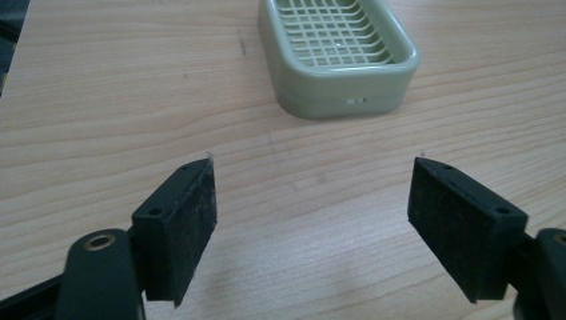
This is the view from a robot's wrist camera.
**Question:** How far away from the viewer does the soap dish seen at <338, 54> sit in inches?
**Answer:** 7.4 inches.

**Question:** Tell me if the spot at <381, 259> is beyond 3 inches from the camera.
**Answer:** Yes.

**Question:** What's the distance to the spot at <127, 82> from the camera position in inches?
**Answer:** 7.3 inches.

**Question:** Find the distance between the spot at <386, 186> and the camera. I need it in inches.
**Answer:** 6.2 inches.

